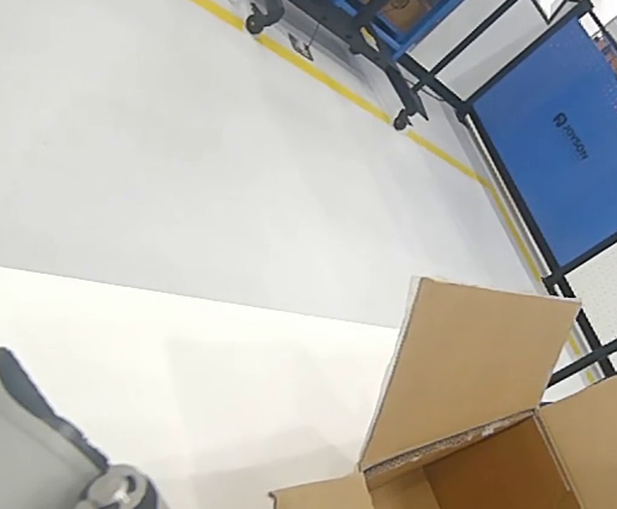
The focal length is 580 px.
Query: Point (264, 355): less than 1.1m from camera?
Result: yes
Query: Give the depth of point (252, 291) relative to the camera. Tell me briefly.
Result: About 1.69m.
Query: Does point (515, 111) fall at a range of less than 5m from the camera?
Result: yes
